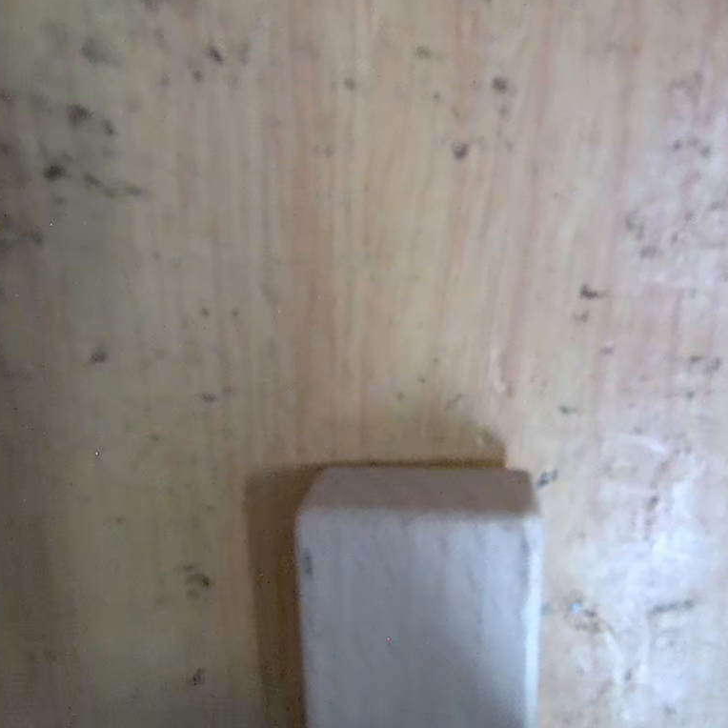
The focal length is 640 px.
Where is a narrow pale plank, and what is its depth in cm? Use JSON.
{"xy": [415, 540], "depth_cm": 7.1}
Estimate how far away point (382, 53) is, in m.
0.07
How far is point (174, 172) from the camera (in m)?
0.08
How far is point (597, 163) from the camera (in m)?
0.08
